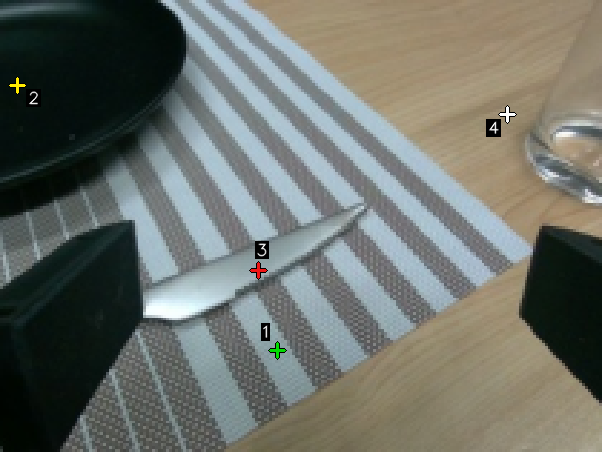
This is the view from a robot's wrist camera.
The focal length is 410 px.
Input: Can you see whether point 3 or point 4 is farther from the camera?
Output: Point 4
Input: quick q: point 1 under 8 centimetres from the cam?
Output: No
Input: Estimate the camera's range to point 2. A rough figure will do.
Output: Approximately 23 centimetres
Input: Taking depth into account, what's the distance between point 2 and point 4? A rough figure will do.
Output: Approximately 29 centimetres
